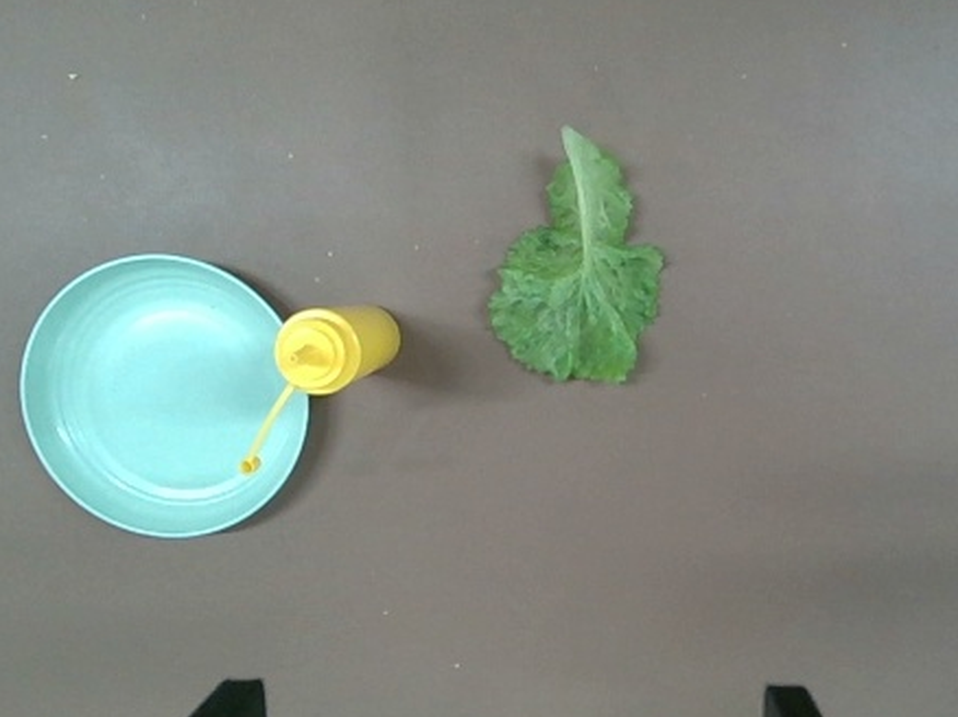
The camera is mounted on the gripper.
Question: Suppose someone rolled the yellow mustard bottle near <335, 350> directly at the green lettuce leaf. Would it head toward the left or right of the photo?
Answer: right

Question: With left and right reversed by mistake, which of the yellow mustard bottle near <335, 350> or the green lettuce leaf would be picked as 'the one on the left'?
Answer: the green lettuce leaf

